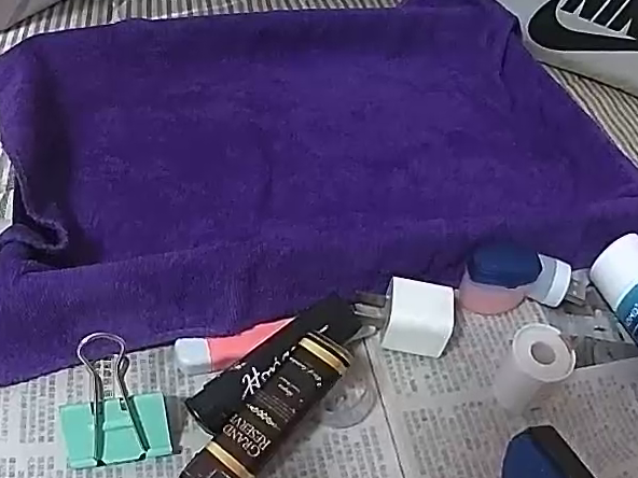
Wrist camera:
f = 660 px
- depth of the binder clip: 24.8 centimetres
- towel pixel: (302,152)
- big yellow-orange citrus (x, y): not found
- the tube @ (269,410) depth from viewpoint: 24.6 centimetres
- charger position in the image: (420,315)
